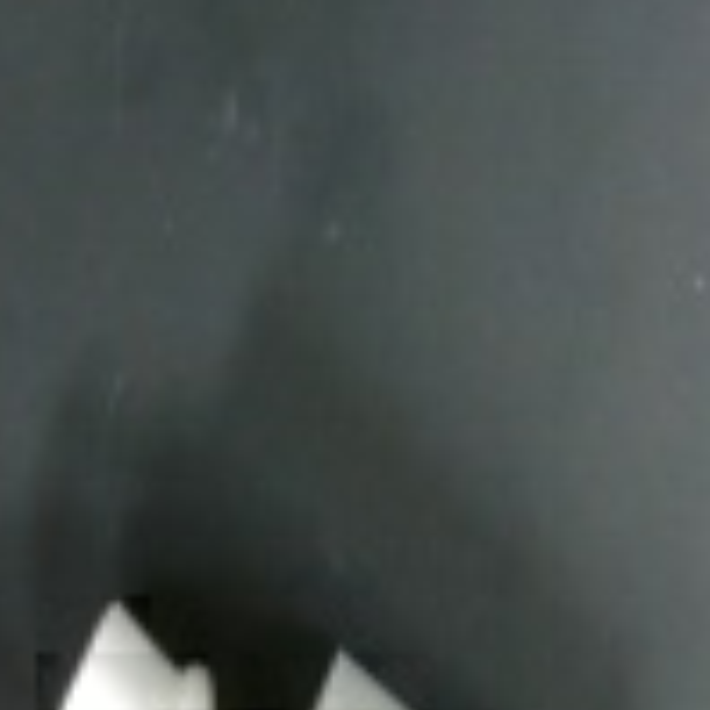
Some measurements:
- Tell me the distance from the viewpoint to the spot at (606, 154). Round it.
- About 6 inches.
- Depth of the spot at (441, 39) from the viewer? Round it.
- About 6 inches.
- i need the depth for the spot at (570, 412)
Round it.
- About 6 inches.
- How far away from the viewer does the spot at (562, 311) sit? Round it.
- About 6 inches.
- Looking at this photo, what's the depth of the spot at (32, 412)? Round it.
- About 6 inches.
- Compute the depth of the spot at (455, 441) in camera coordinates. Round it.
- About 6 inches.
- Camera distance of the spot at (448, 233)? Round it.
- About 6 inches.
